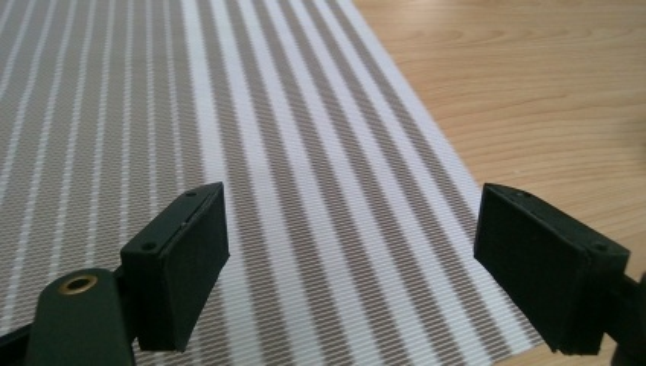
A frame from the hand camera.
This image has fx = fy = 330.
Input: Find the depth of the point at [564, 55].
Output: 312 mm
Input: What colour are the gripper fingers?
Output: The gripper fingers are black.
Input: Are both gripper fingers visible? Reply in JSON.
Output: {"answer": "yes"}
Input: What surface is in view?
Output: A light wooden surface, partly covered by a mat
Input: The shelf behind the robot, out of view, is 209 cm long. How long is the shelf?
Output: 209 cm
